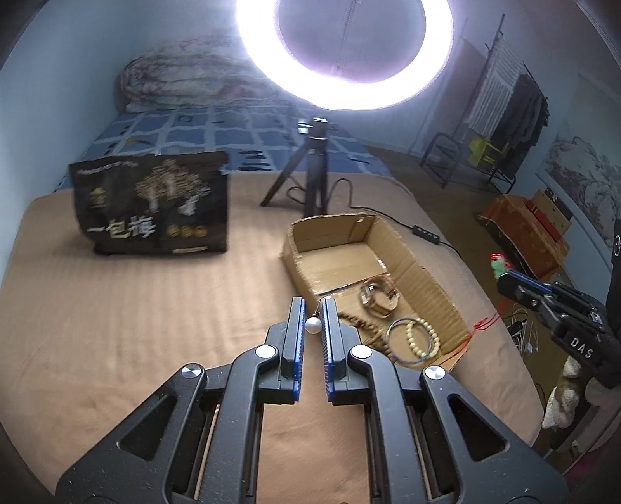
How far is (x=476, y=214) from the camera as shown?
154.7cm

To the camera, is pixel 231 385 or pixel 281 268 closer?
pixel 231 385

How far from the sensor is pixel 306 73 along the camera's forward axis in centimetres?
22.9

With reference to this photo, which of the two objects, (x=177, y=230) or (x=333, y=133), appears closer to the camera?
(x=177, y=230)

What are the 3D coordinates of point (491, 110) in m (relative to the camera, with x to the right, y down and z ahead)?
(1.498, -1.116, 1.323)

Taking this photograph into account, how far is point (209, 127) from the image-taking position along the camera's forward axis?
2.158 feet

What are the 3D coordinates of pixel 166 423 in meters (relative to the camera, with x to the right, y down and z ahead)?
(-0.043, 0.054, 0.046)

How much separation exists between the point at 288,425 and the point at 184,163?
1.013 feet

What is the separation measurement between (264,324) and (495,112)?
2.29 meters

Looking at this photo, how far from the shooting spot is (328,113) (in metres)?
0.29

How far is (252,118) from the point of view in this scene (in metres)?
0.79

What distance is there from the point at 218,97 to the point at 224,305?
0.91 meters

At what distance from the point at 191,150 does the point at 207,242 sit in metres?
0.37

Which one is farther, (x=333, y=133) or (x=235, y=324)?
(x=333, y=133)

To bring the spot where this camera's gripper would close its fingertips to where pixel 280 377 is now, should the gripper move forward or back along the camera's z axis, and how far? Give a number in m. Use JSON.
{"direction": "back", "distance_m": 0.060}

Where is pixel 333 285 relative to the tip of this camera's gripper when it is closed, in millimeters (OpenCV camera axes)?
(30, 23, 203)

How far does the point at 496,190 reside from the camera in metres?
2.36

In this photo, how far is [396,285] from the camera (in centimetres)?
36.6

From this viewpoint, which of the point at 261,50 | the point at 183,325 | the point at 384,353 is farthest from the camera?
the point at 384,353

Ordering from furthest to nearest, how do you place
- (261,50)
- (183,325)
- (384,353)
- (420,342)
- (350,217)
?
(350,217) > (420,342) > (384,353) > (183,325) > (261,50)

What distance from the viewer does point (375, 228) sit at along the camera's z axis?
0.39 m

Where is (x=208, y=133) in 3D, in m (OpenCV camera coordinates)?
(-0.314, -0.339, 0.625)

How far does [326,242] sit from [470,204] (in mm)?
1826

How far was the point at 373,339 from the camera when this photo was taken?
10.72 inches

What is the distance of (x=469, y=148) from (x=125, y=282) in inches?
92.99

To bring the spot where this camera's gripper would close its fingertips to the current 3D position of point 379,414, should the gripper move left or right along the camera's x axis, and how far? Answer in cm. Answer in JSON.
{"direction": "right", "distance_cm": 1.9}

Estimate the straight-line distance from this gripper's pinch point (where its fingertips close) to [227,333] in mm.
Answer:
171
